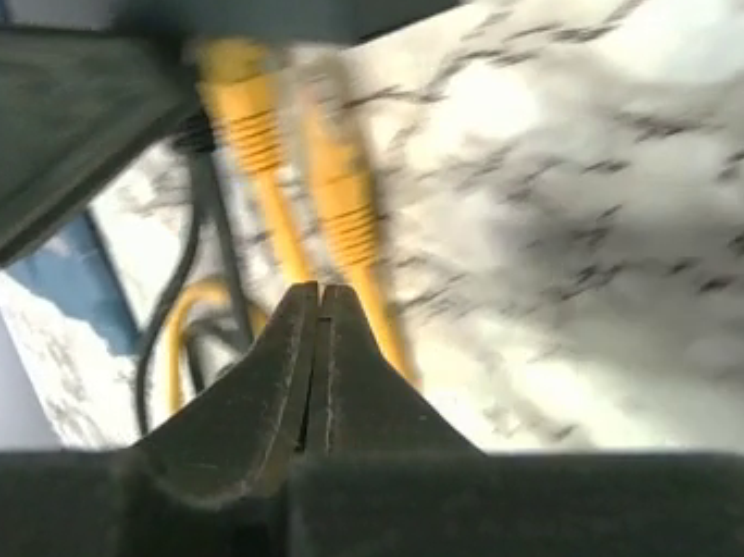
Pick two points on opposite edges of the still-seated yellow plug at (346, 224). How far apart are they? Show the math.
Physical span ≈ 1.1 cm
Endpoints: (323, 231), (375, 217)
Span in the image = √((375 - 323)² + (231 - 217)²) = 54 px
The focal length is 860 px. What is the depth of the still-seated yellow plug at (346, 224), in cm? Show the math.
Depth = focal length · physical span / span in the image = 860 · 1.1 / 54 = 17.5 cm
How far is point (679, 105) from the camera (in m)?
0.112
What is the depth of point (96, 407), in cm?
52.9
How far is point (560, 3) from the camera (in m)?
0.121
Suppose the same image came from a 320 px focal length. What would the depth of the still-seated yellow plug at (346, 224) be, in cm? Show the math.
Depth = focal length · physical span / span in the image = 320 · 1.1 / 54 = 6.5 cm
